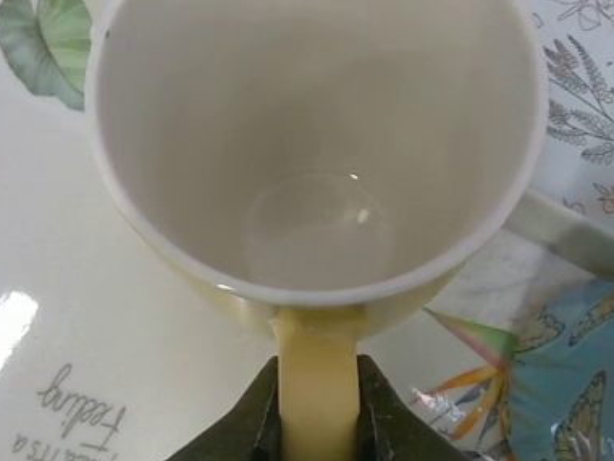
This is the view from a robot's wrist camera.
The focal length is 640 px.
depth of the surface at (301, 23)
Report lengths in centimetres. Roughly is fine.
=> 14 cm
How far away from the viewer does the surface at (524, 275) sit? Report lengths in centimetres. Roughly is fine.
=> 22 cm
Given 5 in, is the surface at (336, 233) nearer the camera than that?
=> No
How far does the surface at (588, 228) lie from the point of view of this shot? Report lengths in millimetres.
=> 214 mm
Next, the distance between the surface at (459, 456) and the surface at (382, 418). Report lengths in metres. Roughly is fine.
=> 0.02 m
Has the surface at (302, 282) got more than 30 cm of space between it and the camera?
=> No
